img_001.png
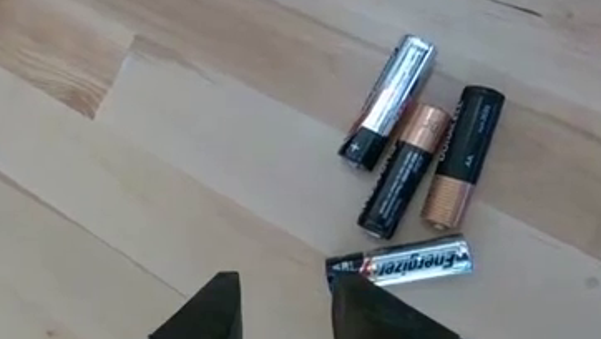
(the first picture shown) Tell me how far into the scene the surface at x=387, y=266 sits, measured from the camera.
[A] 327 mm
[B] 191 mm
[B] 191 mm
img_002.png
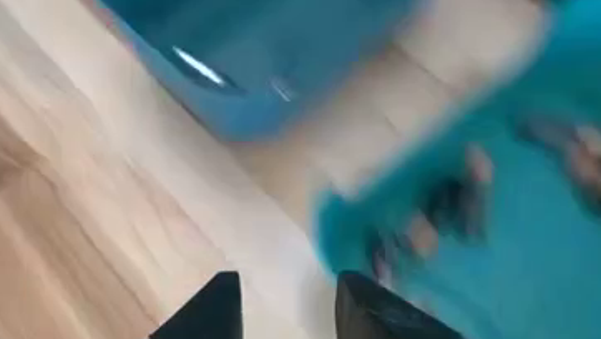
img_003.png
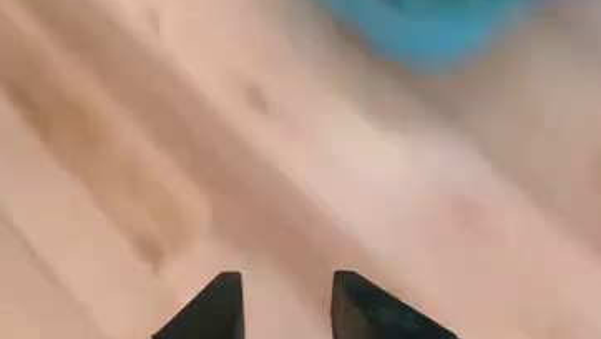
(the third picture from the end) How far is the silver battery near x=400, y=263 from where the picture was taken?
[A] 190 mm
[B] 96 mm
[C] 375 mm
[A] 190 mm
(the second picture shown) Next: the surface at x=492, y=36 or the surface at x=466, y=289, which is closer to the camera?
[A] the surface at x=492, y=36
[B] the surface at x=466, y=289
[B] the surface at x=466, y=289
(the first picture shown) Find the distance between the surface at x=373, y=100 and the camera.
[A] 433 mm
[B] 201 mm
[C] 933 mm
[B] 201 mm
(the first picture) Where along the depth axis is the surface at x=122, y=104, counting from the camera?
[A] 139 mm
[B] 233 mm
[B] 233 mm
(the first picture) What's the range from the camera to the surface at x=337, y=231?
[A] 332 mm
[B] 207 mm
[B] 207 mm
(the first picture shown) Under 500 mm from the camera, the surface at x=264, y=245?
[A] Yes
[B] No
[A] Yes
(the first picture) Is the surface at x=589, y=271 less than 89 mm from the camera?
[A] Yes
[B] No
[B] No
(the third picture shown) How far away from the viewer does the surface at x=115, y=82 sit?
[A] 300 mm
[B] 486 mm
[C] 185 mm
[A] 300 mm
